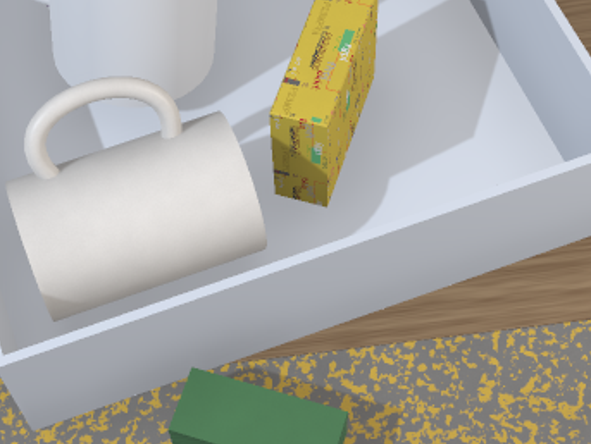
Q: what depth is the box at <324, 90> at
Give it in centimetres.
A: 57 centimeters
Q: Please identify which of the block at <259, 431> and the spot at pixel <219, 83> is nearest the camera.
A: the block at <259, 431>
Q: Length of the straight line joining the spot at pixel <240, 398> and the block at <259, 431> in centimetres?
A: 2 centimeters
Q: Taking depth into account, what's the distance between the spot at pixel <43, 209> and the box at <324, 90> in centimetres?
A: 14 centimeters
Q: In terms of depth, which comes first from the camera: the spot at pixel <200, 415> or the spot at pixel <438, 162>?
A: the spot at pixel <200, 415>
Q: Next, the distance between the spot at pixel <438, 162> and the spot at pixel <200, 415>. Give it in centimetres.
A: 19 centimeters
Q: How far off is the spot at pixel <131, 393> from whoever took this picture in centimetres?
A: 58 centimeters
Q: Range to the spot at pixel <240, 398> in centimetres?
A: 55 centimeters
